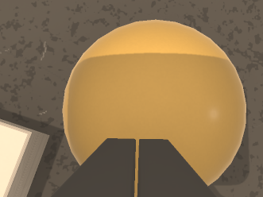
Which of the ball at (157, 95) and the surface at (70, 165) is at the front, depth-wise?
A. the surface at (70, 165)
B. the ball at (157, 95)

B.

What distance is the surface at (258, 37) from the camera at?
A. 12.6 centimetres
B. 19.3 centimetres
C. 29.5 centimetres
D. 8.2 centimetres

B.

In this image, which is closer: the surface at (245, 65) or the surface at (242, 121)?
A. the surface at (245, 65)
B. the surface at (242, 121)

B.

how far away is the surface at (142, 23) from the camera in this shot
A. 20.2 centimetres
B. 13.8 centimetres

B.

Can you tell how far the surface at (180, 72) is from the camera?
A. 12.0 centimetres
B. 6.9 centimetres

A.

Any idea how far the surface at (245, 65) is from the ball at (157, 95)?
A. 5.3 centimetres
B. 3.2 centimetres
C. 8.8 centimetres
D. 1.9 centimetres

C.

